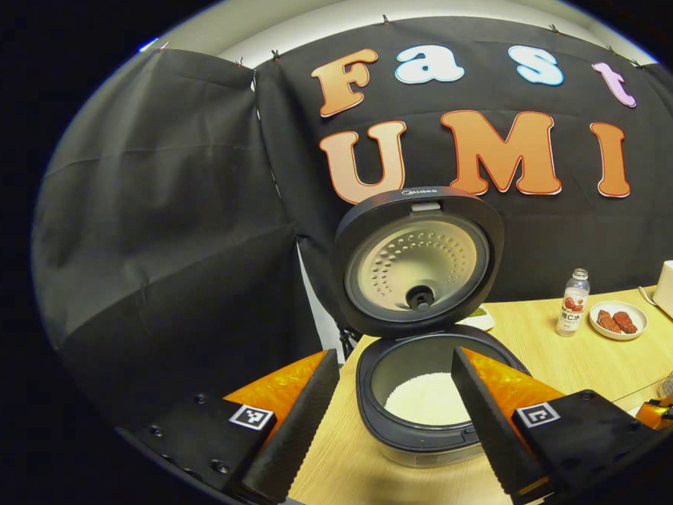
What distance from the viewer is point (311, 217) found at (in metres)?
1.01

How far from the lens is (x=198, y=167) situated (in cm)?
65.2

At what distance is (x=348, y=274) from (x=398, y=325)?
14.0cm

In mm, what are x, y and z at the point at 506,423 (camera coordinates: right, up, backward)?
(56, -72, -49)

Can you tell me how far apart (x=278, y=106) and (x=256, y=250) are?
0.73m

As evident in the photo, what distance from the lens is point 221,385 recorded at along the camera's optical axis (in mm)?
617

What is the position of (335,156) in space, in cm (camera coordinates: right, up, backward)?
(-1.9, 40.9, -85.1)

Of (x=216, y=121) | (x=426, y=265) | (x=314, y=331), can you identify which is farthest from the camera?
(x=314, y=331)

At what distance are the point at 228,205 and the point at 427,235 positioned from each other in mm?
711

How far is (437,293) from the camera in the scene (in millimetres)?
346

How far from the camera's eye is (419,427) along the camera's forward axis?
202 millimetres

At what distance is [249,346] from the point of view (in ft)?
2.54

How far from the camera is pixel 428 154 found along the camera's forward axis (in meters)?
0.67

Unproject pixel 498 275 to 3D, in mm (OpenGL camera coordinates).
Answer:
(525, -86, -657)

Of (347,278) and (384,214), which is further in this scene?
(347,278)

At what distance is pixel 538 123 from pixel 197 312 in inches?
46.81

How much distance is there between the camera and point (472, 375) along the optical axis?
93 mm

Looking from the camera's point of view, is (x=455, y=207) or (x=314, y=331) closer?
(x=455, y=207)

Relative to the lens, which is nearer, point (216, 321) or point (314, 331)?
point (216, 321)

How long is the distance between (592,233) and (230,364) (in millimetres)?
1276

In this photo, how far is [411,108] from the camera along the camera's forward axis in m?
0.64

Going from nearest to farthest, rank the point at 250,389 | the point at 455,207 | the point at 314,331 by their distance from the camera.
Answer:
the point at 250,389 < the point at 455,207 < the point at 314,331

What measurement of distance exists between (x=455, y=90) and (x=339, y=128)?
448 mm
